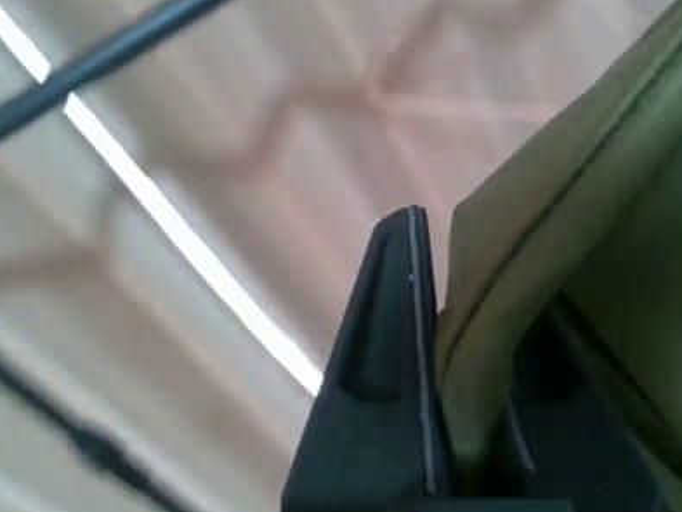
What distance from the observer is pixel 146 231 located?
2.118ft

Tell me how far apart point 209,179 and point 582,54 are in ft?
1.547

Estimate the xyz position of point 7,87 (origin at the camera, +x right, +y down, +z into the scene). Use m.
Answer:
(-0.324, -0.166, 0.580)

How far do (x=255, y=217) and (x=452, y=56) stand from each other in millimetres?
294

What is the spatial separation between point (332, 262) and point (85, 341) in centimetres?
31.2

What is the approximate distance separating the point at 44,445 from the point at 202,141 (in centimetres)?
47.3

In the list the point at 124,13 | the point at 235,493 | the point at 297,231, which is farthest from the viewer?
the point at 235,493

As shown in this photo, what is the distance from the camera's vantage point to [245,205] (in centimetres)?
67.6

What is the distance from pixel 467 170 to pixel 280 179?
232mm

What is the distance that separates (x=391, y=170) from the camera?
68.5cm

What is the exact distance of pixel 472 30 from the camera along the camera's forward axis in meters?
0.621

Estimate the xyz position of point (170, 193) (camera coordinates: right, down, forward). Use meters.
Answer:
(-0.183, -0.069, 0.633)

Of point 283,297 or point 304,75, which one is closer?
point 304,75

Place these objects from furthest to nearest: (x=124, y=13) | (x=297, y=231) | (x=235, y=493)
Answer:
(x=235, y=493)
(x=297, y=231)
(x=124, y=13)

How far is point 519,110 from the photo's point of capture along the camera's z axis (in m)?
0.677

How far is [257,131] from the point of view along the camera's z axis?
2.056ft

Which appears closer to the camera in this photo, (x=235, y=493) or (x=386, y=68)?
(x=386, y=68)

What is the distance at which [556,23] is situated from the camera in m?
0.641

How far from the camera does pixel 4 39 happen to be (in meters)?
0.560

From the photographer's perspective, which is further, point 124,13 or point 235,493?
point 235,493

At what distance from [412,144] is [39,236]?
42.9 centimetres

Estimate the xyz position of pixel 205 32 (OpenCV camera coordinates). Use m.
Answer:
(-0.133, -0.224, 0.572)

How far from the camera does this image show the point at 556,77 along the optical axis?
2.198 feet
